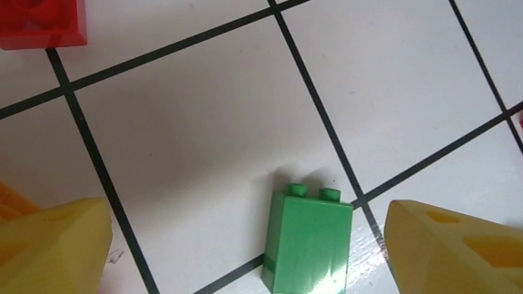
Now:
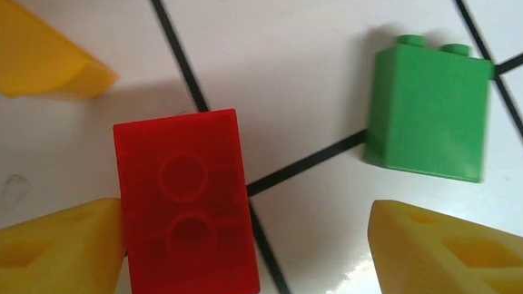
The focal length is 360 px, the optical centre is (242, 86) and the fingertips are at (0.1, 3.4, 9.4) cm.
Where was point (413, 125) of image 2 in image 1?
[295, 260]
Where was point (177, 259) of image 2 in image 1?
out of view
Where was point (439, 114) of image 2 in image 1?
[314, 251]
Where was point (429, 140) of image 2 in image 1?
[306, 271]
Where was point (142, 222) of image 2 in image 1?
out of view
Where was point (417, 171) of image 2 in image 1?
out of view
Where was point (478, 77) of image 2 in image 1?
[344, 220]
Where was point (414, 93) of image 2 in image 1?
[296, 234]
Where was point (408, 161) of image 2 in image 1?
[290, 289]
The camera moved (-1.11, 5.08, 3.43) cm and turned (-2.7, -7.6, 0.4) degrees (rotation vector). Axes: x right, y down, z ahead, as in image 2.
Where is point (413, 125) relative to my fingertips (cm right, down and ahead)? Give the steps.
Same point in image 1: (295, 260)
Lens distortion: small
Corrected for the turn = (295, 260) rotated by (2.7, 7.6, -0.4) degrees = (345, 244)
Disparity in y = 244 - 125 = 119 px
Pixels from centre = 244 - 86 = 158 px
Depth = (focal length * move down - pixels from centre * move ahead) / disparity = (360 * 5.08 - 158 * 3.43) / 119 = (1828.8 - 541.94) / 119 = 1286.86 / 119 = 10.8 cm
Right of the camera = (x - centre x) * depth / focal length = (413 - 242) * 10.8 / 360 = 5.1 cm
Down from the camera = (y - centre y) * depth / focal length = (125 - 86) * 10.8 / 360 = 1.2 cm
Offset = (right, down, depth) - fingertips = (5.1, 1.2, 10.8) - (0.1, 3.4, 9.4) = (5.0, -2.2, 1.4) cm
Would closing now pinch that exact spot? no
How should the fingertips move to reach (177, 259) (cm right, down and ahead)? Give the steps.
Same point in image 1: out of view, so can't triangulate
Depth ≈ 8.8 cm
Right of the camera = (x - centre x) * depth / focal length = (177 - 242) * 8.8 / 360 = -1.6 cm
Down from the camera = (y - centre y) * depth / focal length = (259 - 86) * 8.8 / 360 = 4.2 cm
Offset = (right, down, depth) - fingertips = (-1.6, 4.2, 8.8) - (0.1, 3.4, 9.4) = (-1.7, 0.8, -0.6) cm
Would closing now pinch that exact spot? yes
